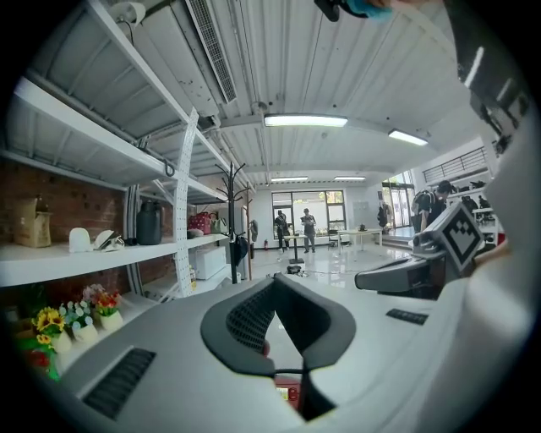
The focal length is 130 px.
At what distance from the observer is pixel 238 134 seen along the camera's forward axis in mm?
2239

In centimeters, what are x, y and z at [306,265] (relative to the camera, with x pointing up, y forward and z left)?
(-132.4, 314.5, -88.2)

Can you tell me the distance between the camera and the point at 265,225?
201.62 inches

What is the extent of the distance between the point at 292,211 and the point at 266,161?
249.0cm

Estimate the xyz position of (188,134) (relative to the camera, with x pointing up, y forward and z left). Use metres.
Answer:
(0.550, 0.685, 0.576)

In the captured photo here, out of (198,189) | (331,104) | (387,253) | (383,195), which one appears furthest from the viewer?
(383,195)

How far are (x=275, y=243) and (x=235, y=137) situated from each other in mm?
3959

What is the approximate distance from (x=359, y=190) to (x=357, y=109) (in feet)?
14.68

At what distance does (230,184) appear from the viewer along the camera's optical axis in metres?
1.15

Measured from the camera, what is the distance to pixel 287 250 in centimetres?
488.3

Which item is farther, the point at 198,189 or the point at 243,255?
the point at 243,255

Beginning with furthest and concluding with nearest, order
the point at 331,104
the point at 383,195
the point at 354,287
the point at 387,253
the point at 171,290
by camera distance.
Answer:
the point at 383,195, the point at 387,253, the point at 354,287, the point at 331,104, the point at 171,290

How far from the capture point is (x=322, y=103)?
4.982 ft

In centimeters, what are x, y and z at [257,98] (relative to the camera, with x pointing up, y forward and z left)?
(160.4, 138.3, 21.2)

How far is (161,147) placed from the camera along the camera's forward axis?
88.9 cm

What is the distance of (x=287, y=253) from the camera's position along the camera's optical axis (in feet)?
14.75

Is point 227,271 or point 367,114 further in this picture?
point 367,114

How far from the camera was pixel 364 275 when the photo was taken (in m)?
0.16

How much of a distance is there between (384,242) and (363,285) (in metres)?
6.18

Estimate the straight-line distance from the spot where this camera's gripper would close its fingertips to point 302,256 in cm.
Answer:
416.9

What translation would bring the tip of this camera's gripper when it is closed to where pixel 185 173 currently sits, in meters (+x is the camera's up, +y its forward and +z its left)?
(0.319, 0.597, 0.572)

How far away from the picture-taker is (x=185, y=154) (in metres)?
0.69

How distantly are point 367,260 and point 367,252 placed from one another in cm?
97.7

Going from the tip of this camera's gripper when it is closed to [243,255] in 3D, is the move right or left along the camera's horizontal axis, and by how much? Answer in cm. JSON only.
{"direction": "left", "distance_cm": 28.4}

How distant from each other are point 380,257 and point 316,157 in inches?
132.59

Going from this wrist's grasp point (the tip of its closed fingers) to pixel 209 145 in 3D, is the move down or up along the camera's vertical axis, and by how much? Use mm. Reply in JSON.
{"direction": "up", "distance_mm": 690}

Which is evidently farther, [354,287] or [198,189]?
[354,287]
